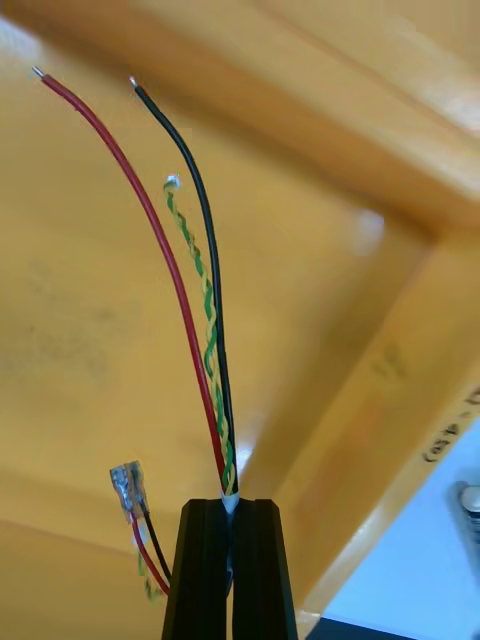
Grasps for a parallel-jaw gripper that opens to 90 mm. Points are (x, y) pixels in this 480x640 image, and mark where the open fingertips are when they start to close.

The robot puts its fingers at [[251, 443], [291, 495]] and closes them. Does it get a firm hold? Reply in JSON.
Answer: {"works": false, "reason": "misses"}

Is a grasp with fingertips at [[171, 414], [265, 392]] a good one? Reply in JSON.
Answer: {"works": true}

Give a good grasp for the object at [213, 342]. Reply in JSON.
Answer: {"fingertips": [[191, 403], [246, 396]]}

